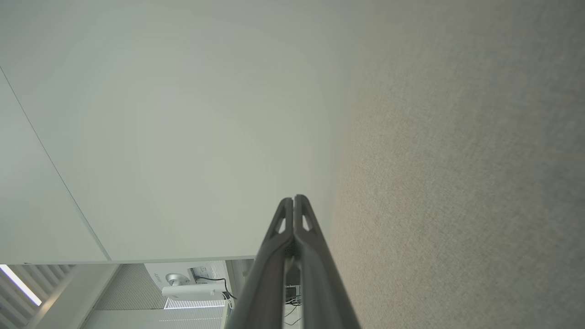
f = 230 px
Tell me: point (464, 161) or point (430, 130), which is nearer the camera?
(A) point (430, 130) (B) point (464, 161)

B

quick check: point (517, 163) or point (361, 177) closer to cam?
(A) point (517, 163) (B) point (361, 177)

A

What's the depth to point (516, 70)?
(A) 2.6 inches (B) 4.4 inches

B

